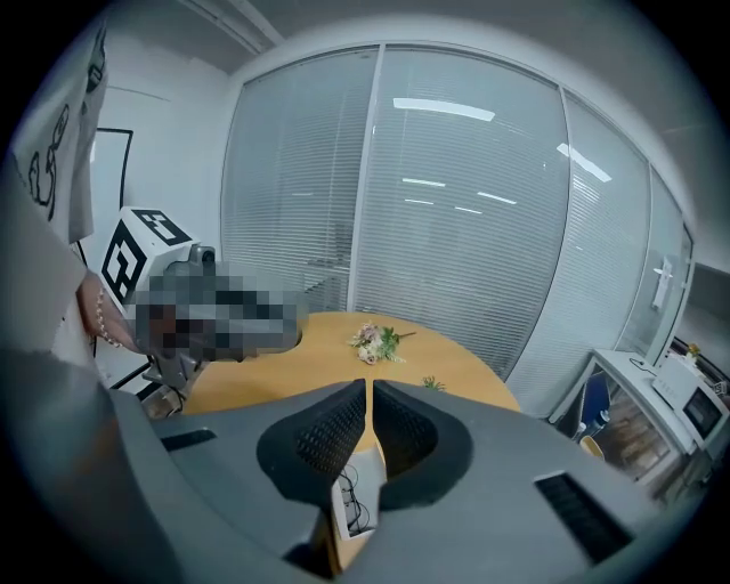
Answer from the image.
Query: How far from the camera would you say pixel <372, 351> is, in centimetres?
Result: I'd say 57.3 centimetres.
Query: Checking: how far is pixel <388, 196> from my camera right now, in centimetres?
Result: That's 80.7 centimetres.
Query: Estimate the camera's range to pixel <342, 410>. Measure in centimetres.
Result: 7.5 centimetres from the camera.
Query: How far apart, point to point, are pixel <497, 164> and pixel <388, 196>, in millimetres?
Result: Approximately 608 millimetres.
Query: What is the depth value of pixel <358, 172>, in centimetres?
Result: It's 80.2 centimetres away.
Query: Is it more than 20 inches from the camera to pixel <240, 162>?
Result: yes
